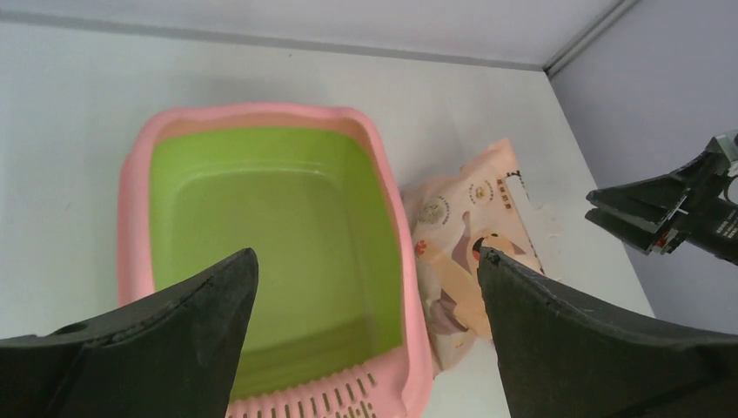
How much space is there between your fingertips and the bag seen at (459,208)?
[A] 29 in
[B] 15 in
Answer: B
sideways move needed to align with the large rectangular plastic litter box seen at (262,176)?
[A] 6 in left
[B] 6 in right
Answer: A
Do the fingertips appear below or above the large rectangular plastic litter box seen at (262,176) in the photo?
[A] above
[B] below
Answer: B
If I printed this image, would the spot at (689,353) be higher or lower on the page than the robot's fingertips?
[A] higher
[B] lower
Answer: B
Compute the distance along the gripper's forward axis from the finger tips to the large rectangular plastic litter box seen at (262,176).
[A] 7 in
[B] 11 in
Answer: B
